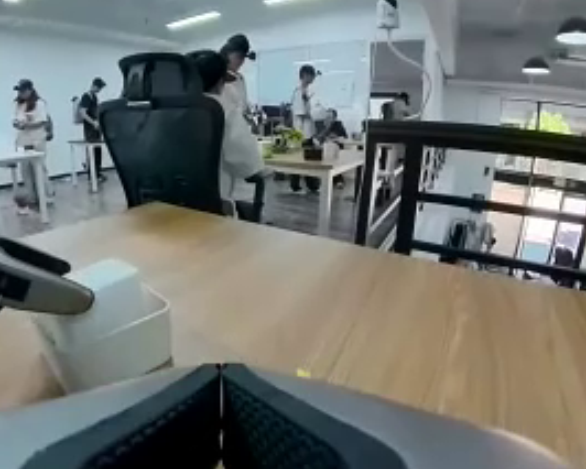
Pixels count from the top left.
Operator: Depth estimate for the surface at (263, 346), please.
A) 0.23 m B) 0.38 m
Robot: B) 0.38 m
Operator: Depth estimate for the holder located at (120, 348), please.
A) 0.28 m B) 0.57 m
Robot: A) 0.28 m
Operator: Depth estimate for the surface at (117, 36), please.
A) 10.16 m B) 5.01 m
Robot: B) 5.01 m
Operator: Depth estimate for the surface at (399, 296), please.
A) 0.52 m B) 0.75 m C) 0.36 m D) 1.10 m
Robot: A) 0.52 m
Operator: Depth estimate for the surface at (285, 188), please.
A) 8.75 m B) 4.93 m
Robot: B) 4.93 m
Operator: Depth estimate for the surface at (327, 293), please.
A) 0.15 m B) 0.34 m C) 0.51 m D) 0.22 m
Robot: C) 0.51 m
Operator: What is the distance between the camera and the surface at (377, 47)?
A) 5.03 m B) 2.52 m C) 1.26 m
Robot: A) 5.03 m
